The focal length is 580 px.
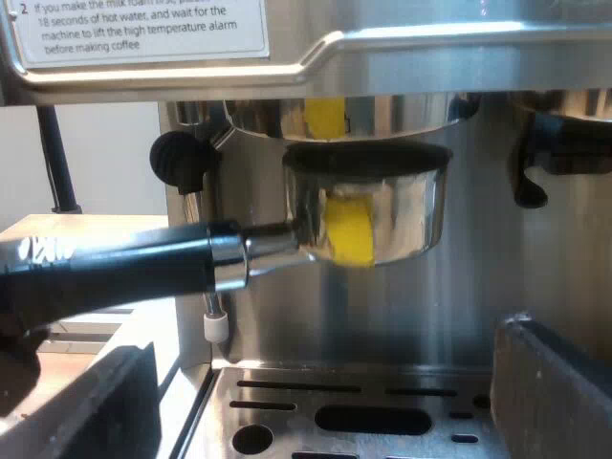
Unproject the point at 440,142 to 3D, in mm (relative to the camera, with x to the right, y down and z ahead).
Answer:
(60, -46, 278)

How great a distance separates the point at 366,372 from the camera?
1.045 feet

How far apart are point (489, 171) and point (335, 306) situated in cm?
10.5

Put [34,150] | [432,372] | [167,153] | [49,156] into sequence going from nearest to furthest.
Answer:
[167,153] < [432,372] < [49,156] < [34,150]

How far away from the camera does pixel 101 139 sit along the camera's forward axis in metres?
0.86

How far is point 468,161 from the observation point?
28.0 cm

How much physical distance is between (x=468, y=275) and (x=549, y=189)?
0.06 m

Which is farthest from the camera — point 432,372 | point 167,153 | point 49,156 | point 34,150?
point 34,150

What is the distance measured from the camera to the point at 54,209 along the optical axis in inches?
34.69

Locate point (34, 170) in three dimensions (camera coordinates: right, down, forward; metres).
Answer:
(-0.436, -0.109, 0.919)

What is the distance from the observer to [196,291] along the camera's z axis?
200mm

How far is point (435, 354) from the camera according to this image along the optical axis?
0.32 m

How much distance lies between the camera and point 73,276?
0.596 ft

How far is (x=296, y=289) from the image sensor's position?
1.023ft

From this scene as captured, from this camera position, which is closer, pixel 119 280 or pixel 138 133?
pixel 119 280

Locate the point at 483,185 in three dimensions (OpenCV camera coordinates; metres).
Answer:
(0.081, -0.027, 0.283)

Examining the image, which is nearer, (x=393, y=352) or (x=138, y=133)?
(x=393, y=352)

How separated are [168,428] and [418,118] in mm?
199

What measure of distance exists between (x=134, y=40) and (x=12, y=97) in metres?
0.04

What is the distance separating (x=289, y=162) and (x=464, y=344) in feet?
0.52

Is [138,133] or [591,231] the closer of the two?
[591,231]

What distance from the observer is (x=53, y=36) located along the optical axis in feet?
0.52
